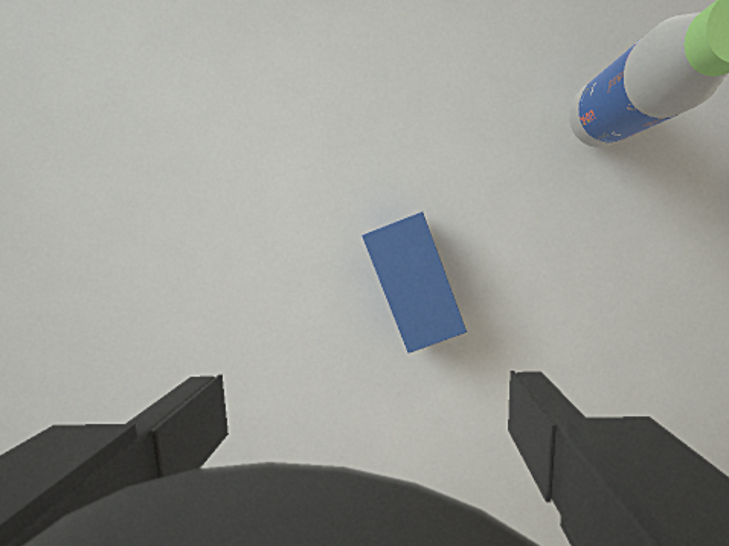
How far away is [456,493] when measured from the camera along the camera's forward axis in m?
0.30

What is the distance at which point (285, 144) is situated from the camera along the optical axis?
0.30 meters

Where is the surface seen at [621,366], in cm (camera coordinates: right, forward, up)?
(20.7, 28.0, -7.7)

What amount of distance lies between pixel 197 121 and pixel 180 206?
64 millimetres

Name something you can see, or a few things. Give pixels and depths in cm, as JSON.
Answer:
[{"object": "block", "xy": [414, 282], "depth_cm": 25.1}, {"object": "bottle", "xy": [674, 67], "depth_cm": 17.3}]

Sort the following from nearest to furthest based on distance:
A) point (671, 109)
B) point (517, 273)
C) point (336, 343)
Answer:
point (671, 109)
point (517, 273)
point (336, 343)

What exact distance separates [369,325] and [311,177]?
0.12 metres

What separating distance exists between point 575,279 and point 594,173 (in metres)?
0.08

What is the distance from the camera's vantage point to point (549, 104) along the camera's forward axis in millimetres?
271

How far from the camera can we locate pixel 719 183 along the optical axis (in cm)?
26.1

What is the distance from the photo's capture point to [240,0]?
290 mm

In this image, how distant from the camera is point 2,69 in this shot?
1.033 feet

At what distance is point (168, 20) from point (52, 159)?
136 millimetres

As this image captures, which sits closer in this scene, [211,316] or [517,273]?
[517,273]

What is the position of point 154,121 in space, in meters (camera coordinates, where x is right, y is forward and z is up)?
(-0.152, 0.305, 0.110)

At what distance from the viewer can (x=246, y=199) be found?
30.3 cm

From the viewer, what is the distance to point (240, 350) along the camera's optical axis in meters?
0.32

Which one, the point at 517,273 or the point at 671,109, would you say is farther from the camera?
the point at 517,273
